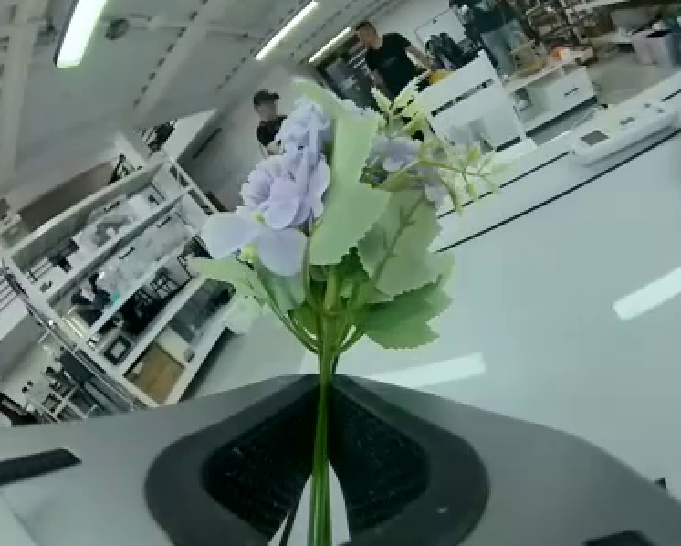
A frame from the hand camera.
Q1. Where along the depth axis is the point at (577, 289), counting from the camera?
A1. About 164 millimetres from the camera.

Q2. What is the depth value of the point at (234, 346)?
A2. Looks like 2526 millimetres.

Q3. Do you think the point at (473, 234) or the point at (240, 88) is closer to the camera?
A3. Looks like the point at (473, 234).

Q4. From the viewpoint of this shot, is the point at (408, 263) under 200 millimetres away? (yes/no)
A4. yes

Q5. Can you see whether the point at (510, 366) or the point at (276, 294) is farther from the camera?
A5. The point at (510, 366) is the more distant one.

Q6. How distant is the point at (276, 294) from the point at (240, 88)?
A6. It's about 5299 millimetres.

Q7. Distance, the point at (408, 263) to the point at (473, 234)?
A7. Somewhere around 208 millimetres.

